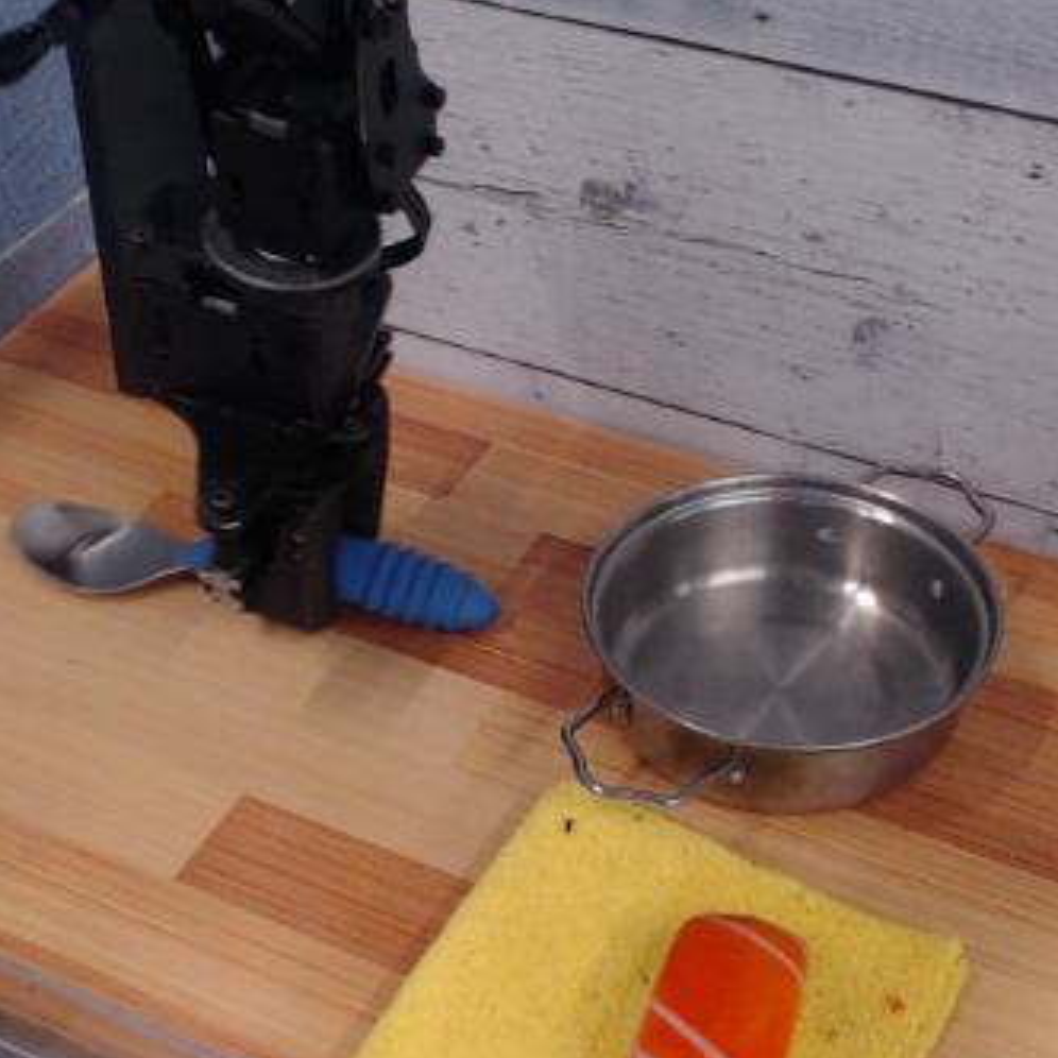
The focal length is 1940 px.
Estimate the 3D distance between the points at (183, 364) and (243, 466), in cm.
3.1
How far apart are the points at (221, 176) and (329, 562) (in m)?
0.10
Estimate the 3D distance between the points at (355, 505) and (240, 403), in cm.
6.3
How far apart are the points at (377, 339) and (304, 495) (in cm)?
6.8
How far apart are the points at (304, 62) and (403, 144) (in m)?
0.03
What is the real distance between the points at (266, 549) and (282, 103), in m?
0.11
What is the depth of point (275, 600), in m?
0.50
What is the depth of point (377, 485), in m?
0.52
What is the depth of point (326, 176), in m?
0.41
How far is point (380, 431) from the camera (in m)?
0.50
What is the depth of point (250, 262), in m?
0.43
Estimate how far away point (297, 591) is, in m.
0.50
